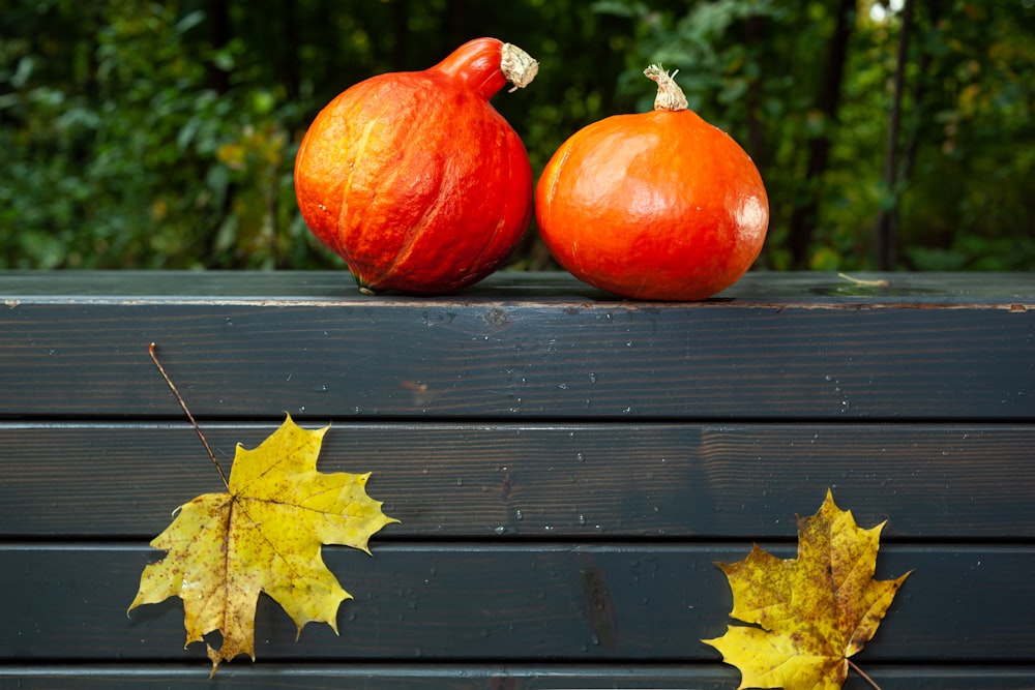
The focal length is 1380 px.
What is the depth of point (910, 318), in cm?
94.9
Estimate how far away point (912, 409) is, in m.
0.959
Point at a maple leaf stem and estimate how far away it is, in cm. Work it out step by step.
Location: (187, 413)
Edge pixels: (148, 346), (229, 487)
Size in pixels = √((229 − 148)² + (487 − 346)²) = 163 px
Physical size ≈ 11.2 cm
Distance = focal length × physical size ÷ size in pixels = 1380 × 11.2 ÷ 163 = 94.8 cm
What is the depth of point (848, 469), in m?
0.966
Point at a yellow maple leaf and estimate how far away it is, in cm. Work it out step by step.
Location: (262, 543)
Edge pixels: (129, 609), (367, 473)
Size in pixels = √((367 − 129)² + (609 − 473)²) = 274 px
Physical size ≈ 18.8 cm
Distance = focal length × physical size ÷ size in pixels = 1380 × 18.8 ÷ 274 = 94.7 cm
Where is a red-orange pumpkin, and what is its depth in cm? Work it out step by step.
Location: (421, 173)
Edge pixels: (349, 268), (516, 49)
Size in pixels = √((516 − 349)² + (268 − 49)²) = 275 px
Physical size ≈ 19.0 cm
Distance = focal length × physical size ÷ size in pixels = 1380 × 19.0 ÷ 275 = 95.3 cm
